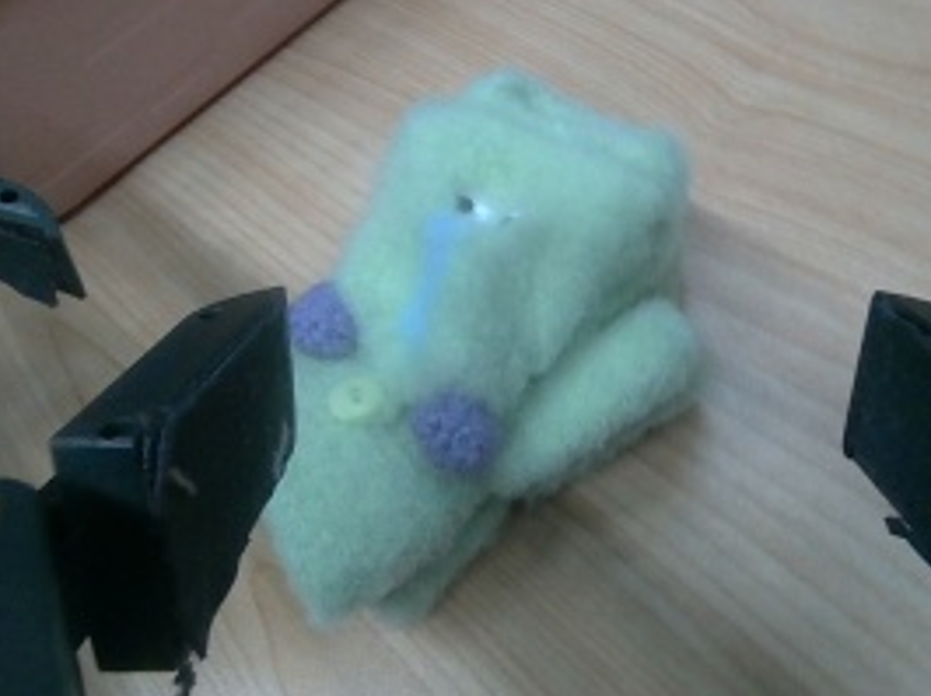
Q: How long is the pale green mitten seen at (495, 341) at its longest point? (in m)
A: 0.117
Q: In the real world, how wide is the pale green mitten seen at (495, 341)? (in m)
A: 0.072
